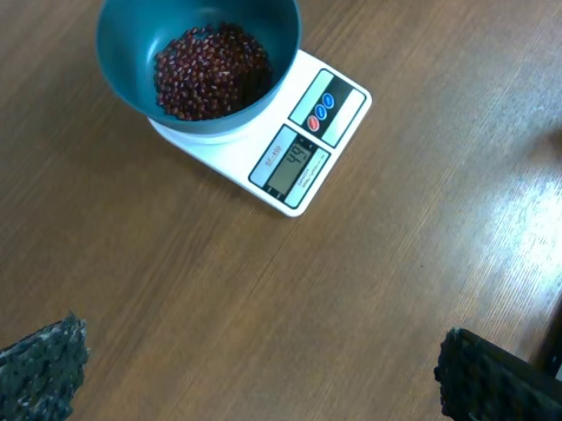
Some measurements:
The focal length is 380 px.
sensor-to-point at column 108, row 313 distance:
36 centimetres
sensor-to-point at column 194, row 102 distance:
36 centimetres
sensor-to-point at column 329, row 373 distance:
35 centimetres
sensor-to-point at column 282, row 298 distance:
36 centimetres
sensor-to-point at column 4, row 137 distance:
40 centimetres
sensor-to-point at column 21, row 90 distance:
41 centimetres
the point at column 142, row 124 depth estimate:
40 centimetres
